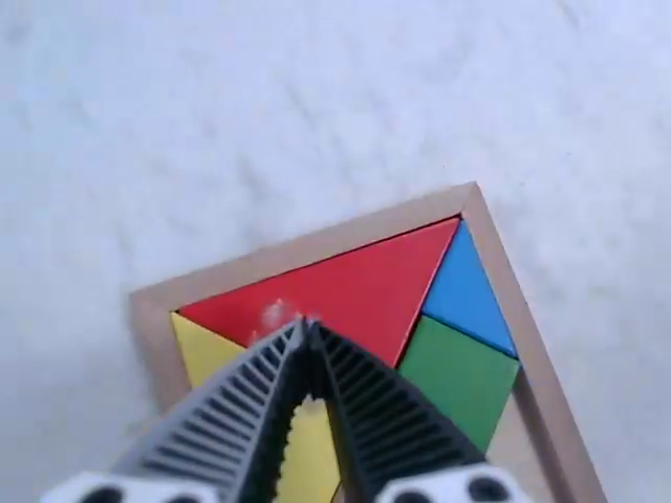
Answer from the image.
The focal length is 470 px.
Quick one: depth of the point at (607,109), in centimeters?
17.5 centimeters from the camera.
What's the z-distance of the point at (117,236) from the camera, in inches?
That's 5.9 inches.
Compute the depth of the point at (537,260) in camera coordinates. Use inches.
I'd say 6.4 inches.
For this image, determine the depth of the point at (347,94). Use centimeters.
About 16.7 centimeters from the camera.
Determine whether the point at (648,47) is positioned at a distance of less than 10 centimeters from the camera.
no
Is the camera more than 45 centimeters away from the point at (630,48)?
no
